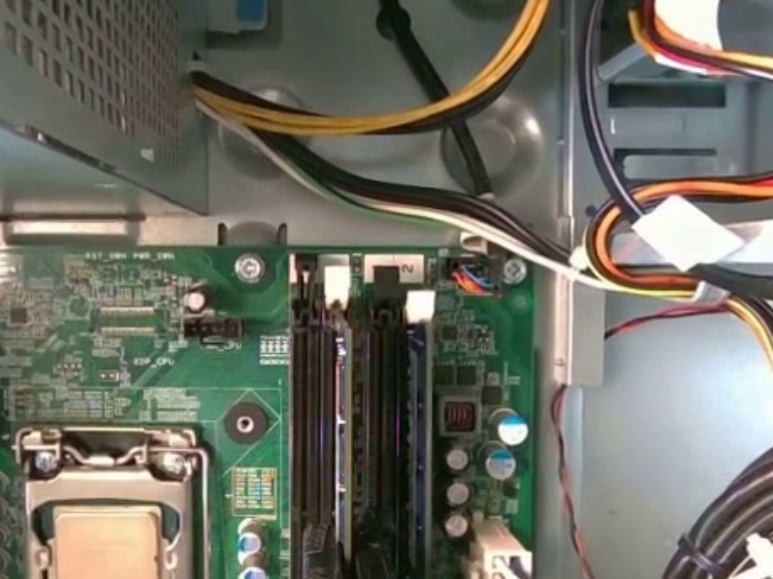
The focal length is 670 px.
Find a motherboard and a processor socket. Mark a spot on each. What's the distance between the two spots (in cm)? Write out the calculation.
Motherboard: at (105, 335), depth ≈ 18.7 cm
Processor socket: at (107, 554), depth ≈ 18.3 cm
Gap in the image plane ≈ 6.0 cm
Depth gap = 18.7 − 18.3 = 0.4 cm
Distance = √(gap in the image plane² + depth gap²) = √(6.0² + 0.4²) = 6.0 cm
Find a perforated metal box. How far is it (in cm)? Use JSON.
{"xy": [21, 29], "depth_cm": 7.0}
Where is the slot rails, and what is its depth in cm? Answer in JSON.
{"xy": [314, 417], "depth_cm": 17.2}
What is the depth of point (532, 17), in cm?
14.2
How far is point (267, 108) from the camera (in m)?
0.166
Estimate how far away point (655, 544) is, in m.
0.203
